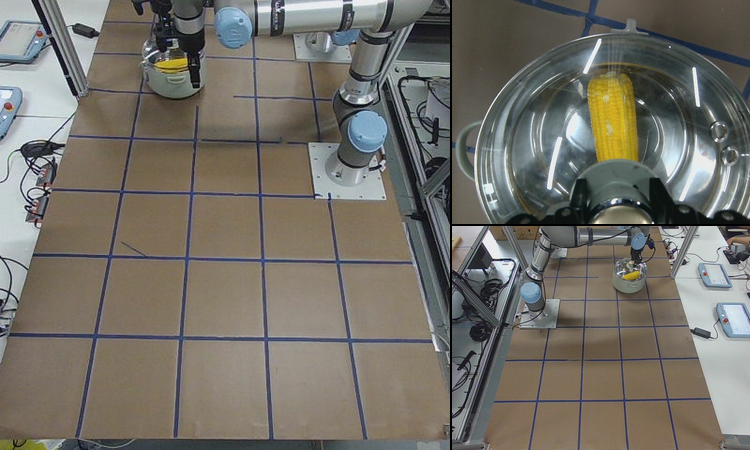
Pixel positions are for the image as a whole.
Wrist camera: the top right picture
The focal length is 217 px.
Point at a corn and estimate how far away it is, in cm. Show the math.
Location: (612, 121)
Edge pixels: (591, 120), (636, 114)
Size in pixels = √((636 − 591)² + (120 − 114)²) = 45 px
Actual size ≈ 5.0 cm
Depth = focal length × actual size ÷ size in pixels = 217 × 5.0 ÷ 45 = 24.1 cm
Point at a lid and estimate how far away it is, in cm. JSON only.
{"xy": [536, 139], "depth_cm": 25.3}
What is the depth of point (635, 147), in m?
0.245
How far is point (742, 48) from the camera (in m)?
0.294
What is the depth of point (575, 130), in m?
0.289
